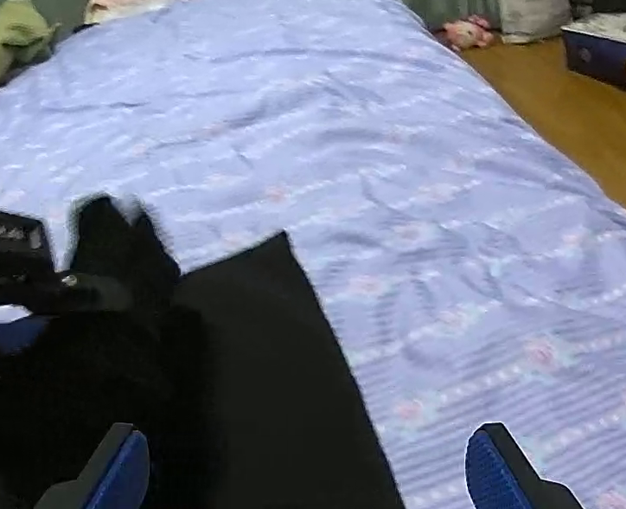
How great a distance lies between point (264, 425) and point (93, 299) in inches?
5.00

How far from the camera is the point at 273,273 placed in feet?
1.23

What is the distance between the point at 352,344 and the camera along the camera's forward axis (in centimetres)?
33.4

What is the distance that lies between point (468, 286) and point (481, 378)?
0.08m

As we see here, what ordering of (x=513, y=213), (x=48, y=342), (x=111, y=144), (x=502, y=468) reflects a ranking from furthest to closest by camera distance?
(x=111, y=144), (x=513, y=213), (x=48, y=342), (x=502, y=468)

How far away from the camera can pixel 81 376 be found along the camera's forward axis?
21.9cm

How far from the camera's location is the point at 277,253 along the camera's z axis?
1.268 feet

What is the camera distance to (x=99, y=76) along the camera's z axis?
2.820ft

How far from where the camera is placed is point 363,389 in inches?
12.12

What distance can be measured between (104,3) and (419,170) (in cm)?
149.1

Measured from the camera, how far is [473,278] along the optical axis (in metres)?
0.36

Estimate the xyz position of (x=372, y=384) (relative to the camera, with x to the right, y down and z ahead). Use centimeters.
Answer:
(3.5, 7.7, 30.9)

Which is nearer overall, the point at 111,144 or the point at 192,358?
the point at 192,358

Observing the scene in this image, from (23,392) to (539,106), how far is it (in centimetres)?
168.7

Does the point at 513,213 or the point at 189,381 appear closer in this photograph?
the point at 189,381

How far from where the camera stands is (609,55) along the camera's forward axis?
1.51 m

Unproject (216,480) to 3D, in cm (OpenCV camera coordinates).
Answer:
(-5.2, 12.2, 26.8)

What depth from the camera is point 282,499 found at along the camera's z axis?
10.05 inches

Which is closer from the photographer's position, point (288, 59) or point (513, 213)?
point (513, 213)

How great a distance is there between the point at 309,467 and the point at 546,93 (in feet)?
5.52

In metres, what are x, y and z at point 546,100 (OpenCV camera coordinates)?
(0.757, -0.507, 1.575)

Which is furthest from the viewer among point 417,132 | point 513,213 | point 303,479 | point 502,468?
point 417,132

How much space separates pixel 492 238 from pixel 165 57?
2.240 feet
